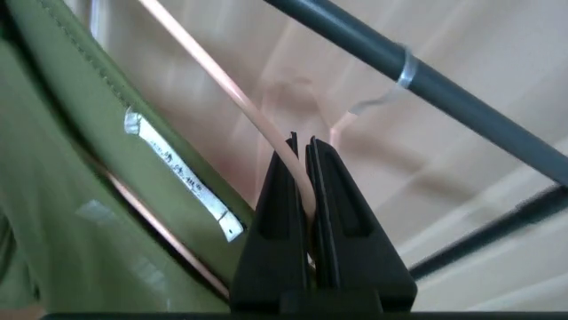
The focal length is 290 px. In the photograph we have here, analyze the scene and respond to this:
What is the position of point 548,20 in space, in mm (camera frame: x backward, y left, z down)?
(-345, -322, -170)

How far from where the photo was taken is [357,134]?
0.52 meters

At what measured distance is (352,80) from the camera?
444 millimetres

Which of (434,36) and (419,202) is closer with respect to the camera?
(434,36)

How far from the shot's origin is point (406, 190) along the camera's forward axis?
1.949 ft

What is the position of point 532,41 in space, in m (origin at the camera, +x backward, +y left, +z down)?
(-0.363, -0.319, -0.152)

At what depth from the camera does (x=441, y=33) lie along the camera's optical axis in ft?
1.22

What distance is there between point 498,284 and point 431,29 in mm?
758

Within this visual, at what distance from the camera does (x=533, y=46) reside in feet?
1.20

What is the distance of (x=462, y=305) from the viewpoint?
0.88m

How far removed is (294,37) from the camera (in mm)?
414

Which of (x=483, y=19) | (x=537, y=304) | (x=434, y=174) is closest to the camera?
(x=483, y=19)

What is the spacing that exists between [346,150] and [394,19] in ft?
0.79

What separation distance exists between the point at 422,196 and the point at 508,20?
348mm

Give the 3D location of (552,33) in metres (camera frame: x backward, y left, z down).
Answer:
(-0.354, -0.335, -0.158)

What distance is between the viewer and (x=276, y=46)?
42.8cm

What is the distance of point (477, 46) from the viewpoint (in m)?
0.38

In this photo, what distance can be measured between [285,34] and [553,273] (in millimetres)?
861

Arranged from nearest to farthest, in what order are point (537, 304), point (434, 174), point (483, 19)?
point (483, 19) → point (434, 174) → point (537, 304)

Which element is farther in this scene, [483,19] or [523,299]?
[523,299]

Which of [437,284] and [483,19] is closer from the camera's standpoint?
[483,19]

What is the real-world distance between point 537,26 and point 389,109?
0.658 feet

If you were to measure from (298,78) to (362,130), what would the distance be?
0.479ft
